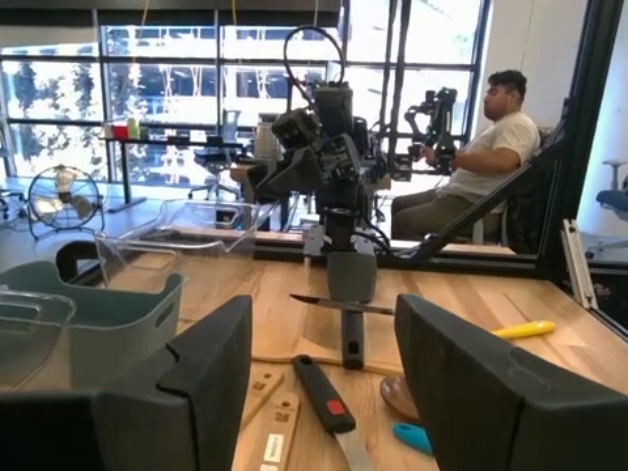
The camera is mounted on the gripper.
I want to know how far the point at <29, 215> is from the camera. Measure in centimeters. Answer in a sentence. Its depth is about 348 cm.
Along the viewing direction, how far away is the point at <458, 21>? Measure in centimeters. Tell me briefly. Maybe 399 cm.
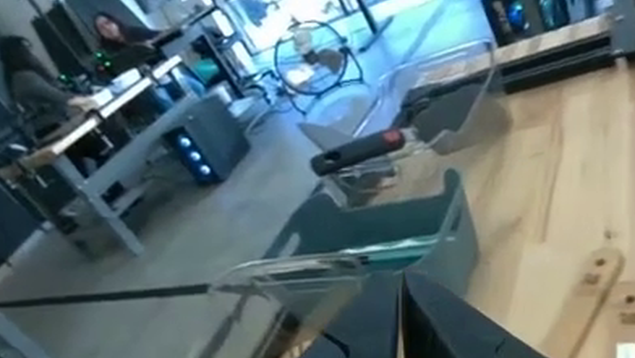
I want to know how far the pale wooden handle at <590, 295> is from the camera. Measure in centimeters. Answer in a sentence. Its depth is about 38 cm.
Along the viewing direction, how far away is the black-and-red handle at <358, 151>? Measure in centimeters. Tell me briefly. Maybe 54 cm.
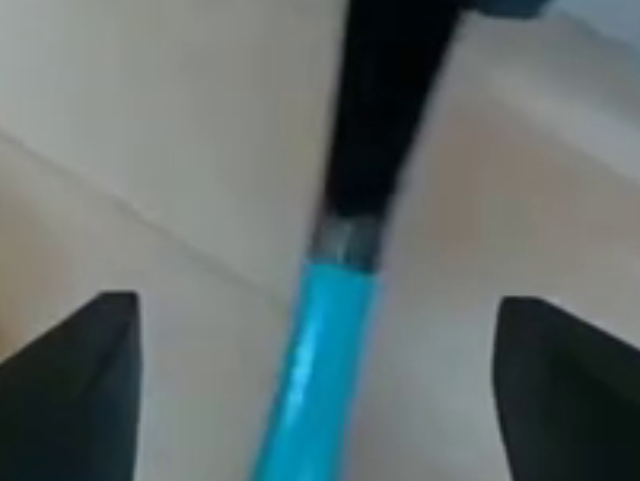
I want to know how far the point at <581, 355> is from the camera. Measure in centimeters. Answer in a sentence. Its depth is about 9 cm.
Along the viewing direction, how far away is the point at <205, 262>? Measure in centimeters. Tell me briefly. Maybe 16 cm.
